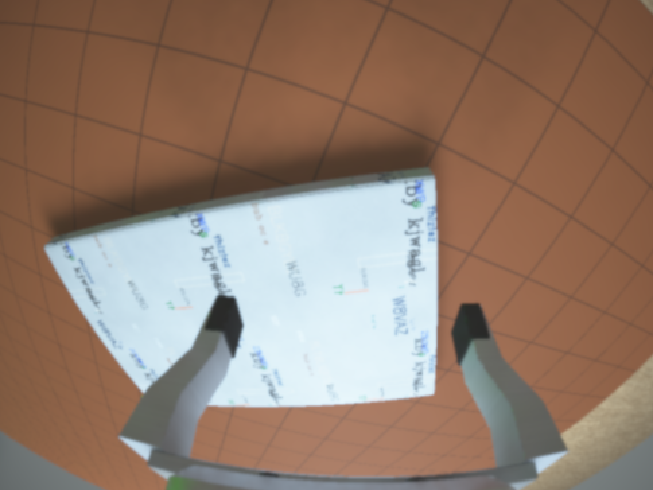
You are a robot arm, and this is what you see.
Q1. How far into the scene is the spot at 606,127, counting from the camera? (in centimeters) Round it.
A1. ~13 cm.

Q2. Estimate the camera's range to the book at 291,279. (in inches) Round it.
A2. ~7 in.

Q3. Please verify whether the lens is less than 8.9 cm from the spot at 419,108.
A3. No.

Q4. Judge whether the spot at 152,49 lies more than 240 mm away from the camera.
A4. No.

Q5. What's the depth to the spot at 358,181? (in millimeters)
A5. ~148 mm.

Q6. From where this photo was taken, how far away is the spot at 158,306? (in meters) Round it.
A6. ~0.19 m.

